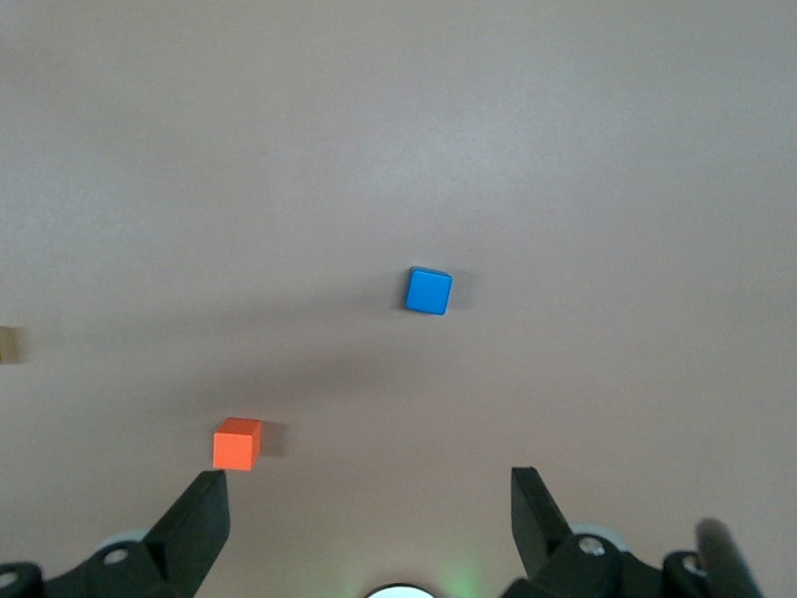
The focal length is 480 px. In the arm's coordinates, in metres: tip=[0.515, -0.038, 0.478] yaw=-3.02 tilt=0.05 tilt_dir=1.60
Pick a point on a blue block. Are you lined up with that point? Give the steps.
Blue block: pixel (430, 290)
Spot straight below the gripper: (391, 287)
Gap right in the picture ~ 0.048 m
Gap up in the picture ~ 0.001 m
Picture right, in the arm's axes = (cos(yaw), sin(yaw)) = (cos(-3.02), sin(-3.02)) = (-0.993, -0.121)
Picture up, in the arm's axes = (-sin(yaw), cos(yaw)) = (0.121, -0.993)
Move = gap right * picture right + gap up * picture up = 0.048 * (-0.993, -0.121) + 0.001 * (0.121, -0.993) = (-0.048, -0.007) m
Target = tip + move = (0.515, -0.038) + (-0.048, -0.007) = (0.467, -0.045) m
Length of the move = sqrt((-0.048)**2 + (-0.007)**2) = 0.049 m
Lined up (within 0.02 m)? 0.049 >= 0.02, so no
